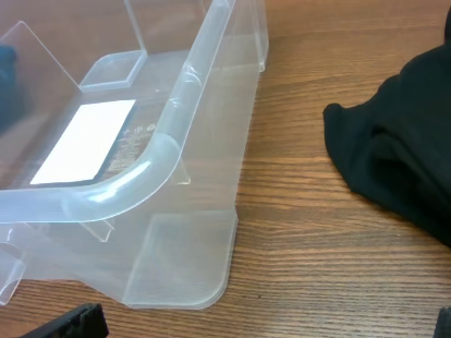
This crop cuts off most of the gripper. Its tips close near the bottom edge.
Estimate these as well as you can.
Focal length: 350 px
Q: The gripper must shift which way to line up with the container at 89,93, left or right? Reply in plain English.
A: Left, no doubt.
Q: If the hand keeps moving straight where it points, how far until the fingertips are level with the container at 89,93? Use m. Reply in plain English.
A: The container at 89,93 is 0.375 m ahead.
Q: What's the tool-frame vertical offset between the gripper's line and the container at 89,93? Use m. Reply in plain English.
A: Moving 0.005 m up aligns it.
